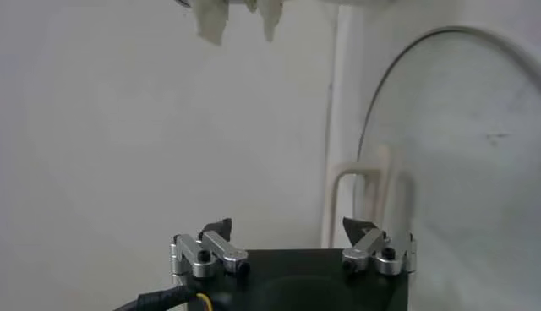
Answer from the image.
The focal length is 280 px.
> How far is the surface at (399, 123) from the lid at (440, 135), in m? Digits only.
0.066
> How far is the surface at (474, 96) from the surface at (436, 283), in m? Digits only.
0.128
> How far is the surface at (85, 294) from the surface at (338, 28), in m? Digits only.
0.892
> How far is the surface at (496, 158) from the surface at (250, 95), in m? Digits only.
0.505
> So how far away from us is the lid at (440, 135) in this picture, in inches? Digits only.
7.7
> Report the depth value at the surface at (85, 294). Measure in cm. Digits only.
72.0
